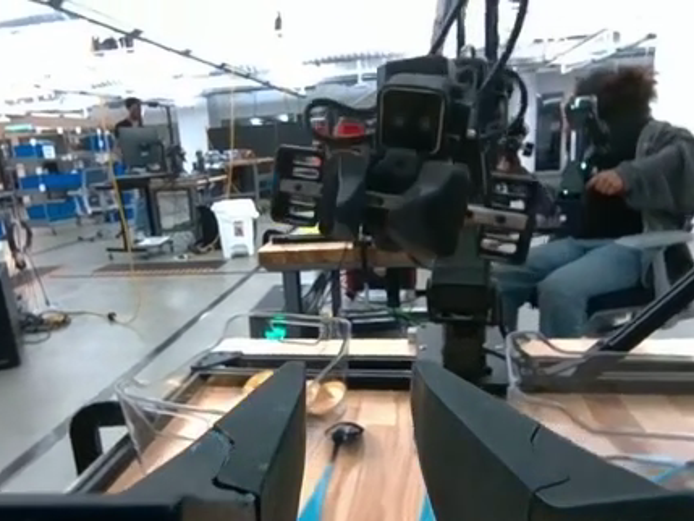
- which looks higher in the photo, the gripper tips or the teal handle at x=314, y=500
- the gripper tips
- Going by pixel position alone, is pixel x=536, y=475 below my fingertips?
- yes
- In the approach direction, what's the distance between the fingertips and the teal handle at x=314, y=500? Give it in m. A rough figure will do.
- around 0.29 metres
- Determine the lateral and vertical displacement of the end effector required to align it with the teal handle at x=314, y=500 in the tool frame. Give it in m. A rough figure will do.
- left: 0.01 metres, then down: 0.29 metres
